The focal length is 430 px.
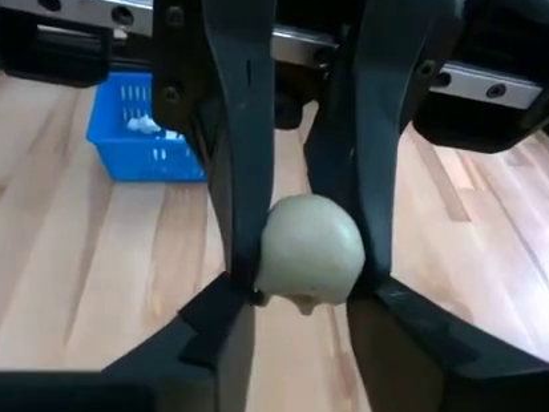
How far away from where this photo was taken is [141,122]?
1.479ft

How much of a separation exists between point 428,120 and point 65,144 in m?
0.375

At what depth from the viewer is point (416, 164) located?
19.47 inches

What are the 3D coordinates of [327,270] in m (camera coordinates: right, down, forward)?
(0.010, 0.012, 0.084)

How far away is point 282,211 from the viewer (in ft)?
0.292

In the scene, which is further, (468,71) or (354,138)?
(468,71)

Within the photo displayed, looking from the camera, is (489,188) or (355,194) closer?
(355,194)

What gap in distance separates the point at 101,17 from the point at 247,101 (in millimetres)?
59

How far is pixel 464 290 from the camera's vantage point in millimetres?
372

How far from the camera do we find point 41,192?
37.8cm

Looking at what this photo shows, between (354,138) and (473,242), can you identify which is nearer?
(354,138)

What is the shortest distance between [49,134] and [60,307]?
20.8cm

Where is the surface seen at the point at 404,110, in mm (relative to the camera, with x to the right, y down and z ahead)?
(38, -27, 126)

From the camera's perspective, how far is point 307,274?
85 mm

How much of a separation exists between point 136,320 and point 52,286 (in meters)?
0.069

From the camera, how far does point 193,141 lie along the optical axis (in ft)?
0.446

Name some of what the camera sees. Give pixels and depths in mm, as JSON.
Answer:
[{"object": "pale skull", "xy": [310, 250], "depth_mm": 84}]

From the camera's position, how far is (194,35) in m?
0.111
